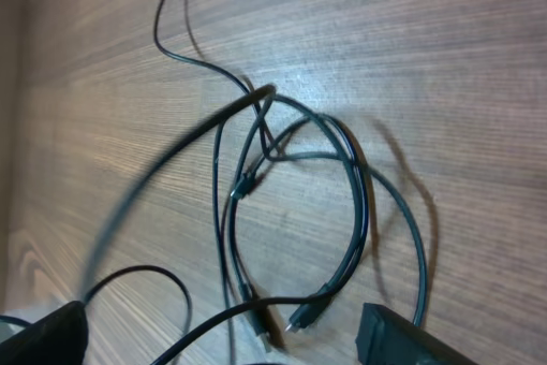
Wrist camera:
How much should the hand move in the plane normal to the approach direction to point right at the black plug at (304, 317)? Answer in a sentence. Aligning the claw with the black plug at (304, 317) in the gripper's own frame takes 0.048m to the right and 0.093m down.
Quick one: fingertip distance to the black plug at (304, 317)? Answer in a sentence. The distance separating the black plug at (304, 317) from the fingertips is 0.142m.
